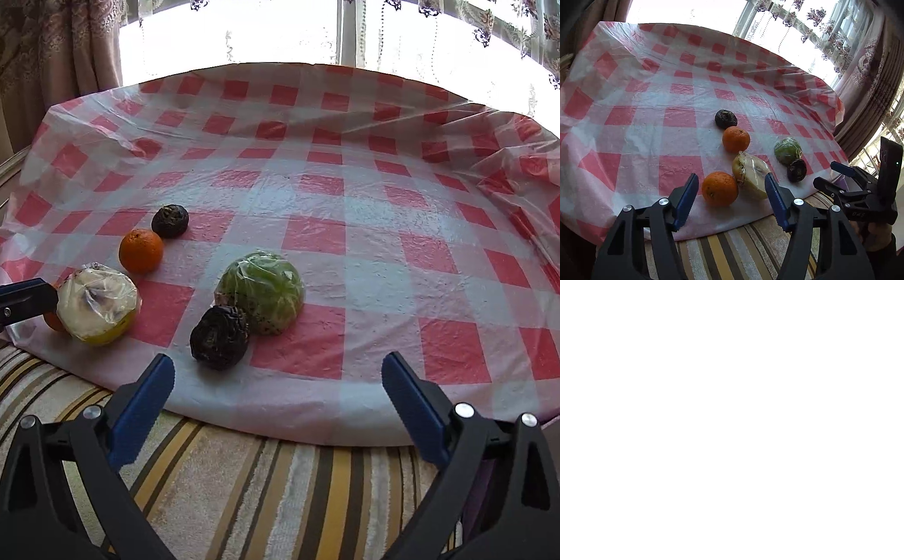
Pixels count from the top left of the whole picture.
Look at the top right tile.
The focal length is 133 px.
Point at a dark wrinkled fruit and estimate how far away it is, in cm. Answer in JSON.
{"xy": [725, 118], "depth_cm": 22.4}
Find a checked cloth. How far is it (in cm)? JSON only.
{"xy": [680, 138], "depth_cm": 18.5}
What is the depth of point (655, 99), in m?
0.22
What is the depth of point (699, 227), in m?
0.11
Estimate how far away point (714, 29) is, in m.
0.41
